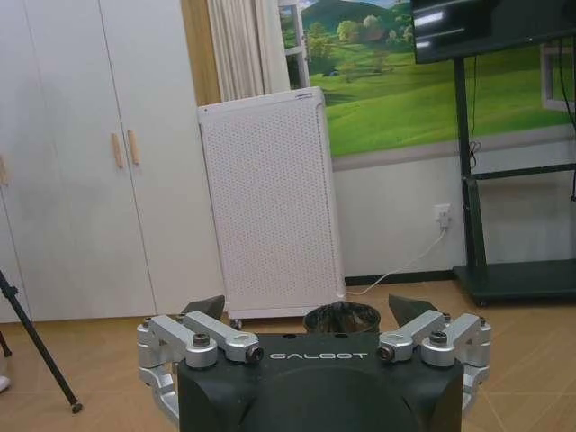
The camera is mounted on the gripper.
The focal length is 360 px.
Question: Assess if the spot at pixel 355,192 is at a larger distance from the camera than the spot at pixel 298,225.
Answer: Yes.

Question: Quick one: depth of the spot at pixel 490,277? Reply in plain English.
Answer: The depth of the spot at pixel 490,277 is 1.7 m.

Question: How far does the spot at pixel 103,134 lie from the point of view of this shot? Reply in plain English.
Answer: Seen from the camera, the spot at pixel 103,134 lies at a depth of 1.7 m.

